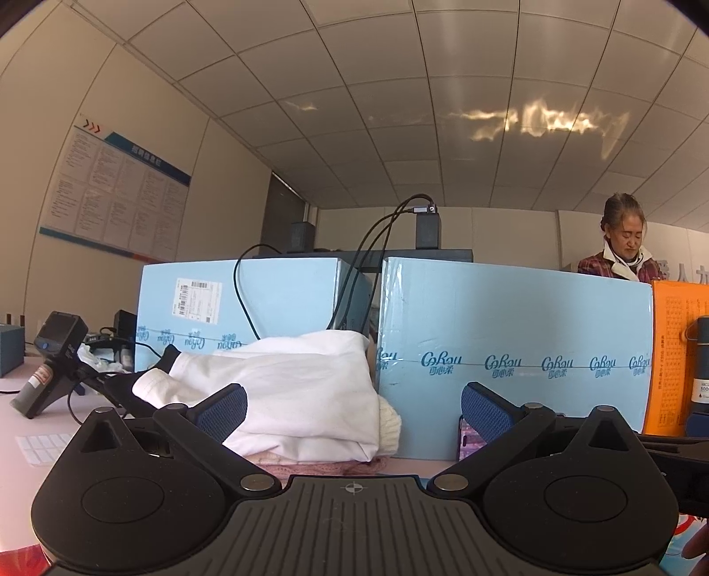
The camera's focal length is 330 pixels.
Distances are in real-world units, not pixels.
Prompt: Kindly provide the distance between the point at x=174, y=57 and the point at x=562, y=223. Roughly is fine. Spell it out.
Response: Four hundred fifty-three centimetres.

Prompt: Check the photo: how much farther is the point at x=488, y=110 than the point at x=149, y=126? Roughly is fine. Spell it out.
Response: Thirty-four centimetres.

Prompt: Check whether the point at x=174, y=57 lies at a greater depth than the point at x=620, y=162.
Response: No.

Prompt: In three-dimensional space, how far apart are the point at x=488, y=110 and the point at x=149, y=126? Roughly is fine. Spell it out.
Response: Two hundred sixty centimetres.

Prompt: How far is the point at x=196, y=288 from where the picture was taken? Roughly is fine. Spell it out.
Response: Fifty-seven centimetres.

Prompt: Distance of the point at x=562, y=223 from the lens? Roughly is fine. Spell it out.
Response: Three hundred sixty-one centimetres.

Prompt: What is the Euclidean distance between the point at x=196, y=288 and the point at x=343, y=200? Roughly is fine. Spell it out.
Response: Four hundred three centimetres.

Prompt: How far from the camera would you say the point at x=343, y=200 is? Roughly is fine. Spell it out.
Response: Four hundred thirty-five centimetres.

